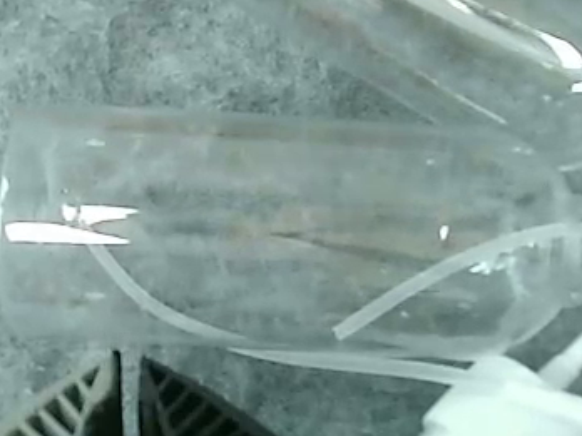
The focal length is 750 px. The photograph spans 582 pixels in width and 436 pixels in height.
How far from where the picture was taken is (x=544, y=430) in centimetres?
13.8

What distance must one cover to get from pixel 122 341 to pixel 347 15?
0.275 ft

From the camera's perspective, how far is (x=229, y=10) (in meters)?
0.172

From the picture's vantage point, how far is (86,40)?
0.171m

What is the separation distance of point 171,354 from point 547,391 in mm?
74

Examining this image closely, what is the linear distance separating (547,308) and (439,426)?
32mm

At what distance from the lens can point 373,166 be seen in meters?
0.156

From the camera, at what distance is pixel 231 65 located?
0.169 meters

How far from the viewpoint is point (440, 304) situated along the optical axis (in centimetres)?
15.0

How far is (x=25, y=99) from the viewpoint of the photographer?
0.548ft

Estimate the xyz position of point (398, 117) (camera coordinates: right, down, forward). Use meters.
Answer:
(0.022, -0.021, 0.165)

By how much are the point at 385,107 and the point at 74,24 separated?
72mm

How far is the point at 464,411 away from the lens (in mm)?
140

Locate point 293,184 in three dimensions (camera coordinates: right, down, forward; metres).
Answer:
(0.000, -0.007, 0.154)

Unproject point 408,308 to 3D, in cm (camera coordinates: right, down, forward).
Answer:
(2.3, 1.8, 15.1)

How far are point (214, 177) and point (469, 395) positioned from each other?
65 mm

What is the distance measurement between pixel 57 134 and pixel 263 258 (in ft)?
0.175

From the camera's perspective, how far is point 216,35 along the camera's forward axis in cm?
17.1
